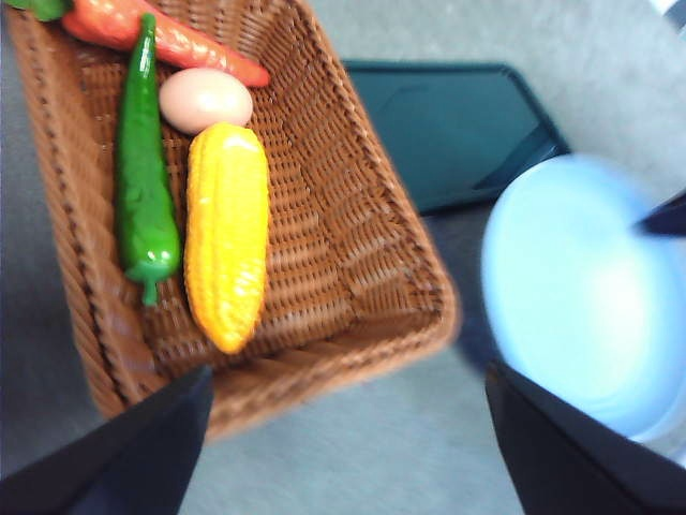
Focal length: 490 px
How much do the fingers need to go left or right to get in line with the tan egg @ x=206, y=99? Answer in centimetres. A rough figure will do. Left by 9 centimeters
Relative to the gripper's current aim, how far over and up or down is the flat black tray @ x=461, y=129? Answer in centimetres. A rough figure will do. Right by 11 centimeters; up by 2 centimeters
Could you work out the full three-part move from my fingertips to the green pepper @ x=145, y=182? Answer in centimetres. A rough figure will do. Left by 12 centimeters; up by 1 centimeter; forward by 17 centimeters
Align with the yellow corn @ x=227, y=247: left or right? Left
How far in the gripper's pointing direction does the brown wicker basket @ x=364, y=269 lie beyond the fingertips? Answer in centimetres. A rough figure will do. 20 centimeters
In the gripper frame, how far must I translate up or down so I'm aligned with the tan egg @ x=206, y=99? Answer in centimetres. A rough figure will do. Up by 6 centimeters
Advance the TCP 30 centimeters along its approach direction: would it remain short of the yellow corn @ x=227, y=247? Reply YES or NO. NO
